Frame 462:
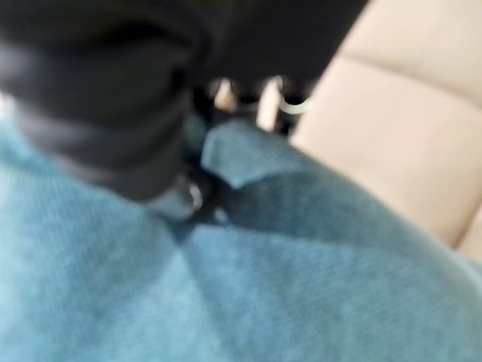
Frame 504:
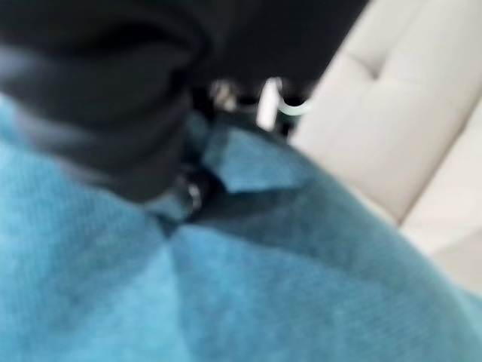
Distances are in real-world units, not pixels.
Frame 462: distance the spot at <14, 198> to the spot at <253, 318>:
3 in
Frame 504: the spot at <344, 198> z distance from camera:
3 in
